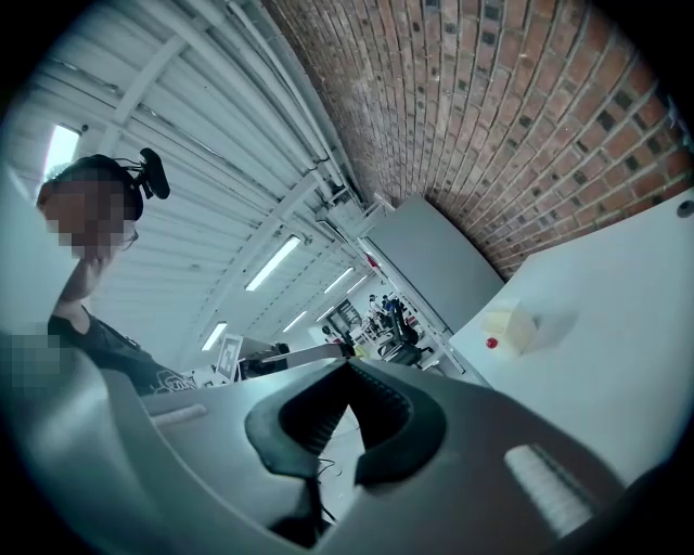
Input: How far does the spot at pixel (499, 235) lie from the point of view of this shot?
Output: 70.9 cm
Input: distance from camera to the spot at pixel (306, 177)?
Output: 194.8 cm
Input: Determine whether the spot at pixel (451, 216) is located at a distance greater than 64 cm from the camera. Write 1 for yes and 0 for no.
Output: 1
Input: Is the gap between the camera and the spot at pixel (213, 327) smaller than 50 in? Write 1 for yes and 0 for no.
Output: 0
